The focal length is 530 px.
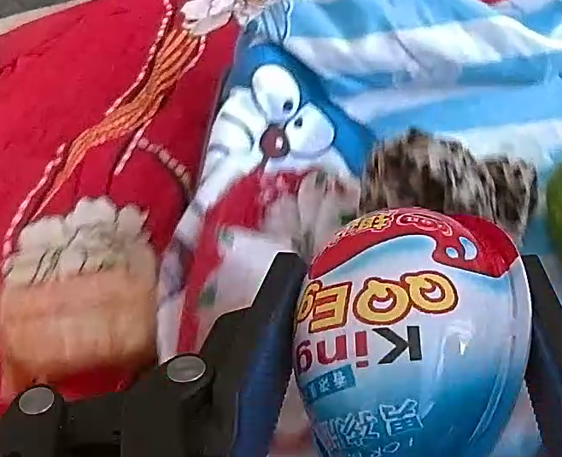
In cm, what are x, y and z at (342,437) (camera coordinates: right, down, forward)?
(0.9, 3.8, 9.0)

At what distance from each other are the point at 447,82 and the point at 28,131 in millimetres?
265

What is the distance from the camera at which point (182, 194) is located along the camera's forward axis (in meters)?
0.269

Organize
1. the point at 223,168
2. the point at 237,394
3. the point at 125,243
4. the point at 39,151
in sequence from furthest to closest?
the point at 39,151 > the point at 125,243 > the point at 223,168 > the point at 237,394

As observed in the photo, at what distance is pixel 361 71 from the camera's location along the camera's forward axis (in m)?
0.257

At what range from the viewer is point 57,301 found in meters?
0.215

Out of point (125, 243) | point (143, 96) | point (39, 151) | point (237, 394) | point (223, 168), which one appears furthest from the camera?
point (143, 96)

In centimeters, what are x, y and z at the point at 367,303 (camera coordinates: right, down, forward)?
(1.5, 1.3, 9.2)

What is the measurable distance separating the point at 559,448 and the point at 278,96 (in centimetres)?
21.8

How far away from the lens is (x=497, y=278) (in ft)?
0.304

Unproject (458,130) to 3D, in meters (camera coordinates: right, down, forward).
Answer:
(0.089, -0.049, 0.253)

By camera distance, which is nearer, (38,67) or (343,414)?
(343,414)

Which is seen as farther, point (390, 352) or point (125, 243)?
point (125, 243)

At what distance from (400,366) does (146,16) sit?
0.387 metres

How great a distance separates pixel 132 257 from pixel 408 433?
0.193 meters

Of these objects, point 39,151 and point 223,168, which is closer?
point 223,168

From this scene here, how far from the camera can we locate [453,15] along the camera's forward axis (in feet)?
0.776

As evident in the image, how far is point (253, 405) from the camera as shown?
8.6 cm

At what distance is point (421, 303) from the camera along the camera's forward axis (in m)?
0.088

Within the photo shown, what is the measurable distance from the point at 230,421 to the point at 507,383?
4.9 centimetres

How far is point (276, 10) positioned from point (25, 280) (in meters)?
0.188

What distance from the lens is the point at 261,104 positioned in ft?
0.827

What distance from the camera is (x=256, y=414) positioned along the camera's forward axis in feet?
0.286
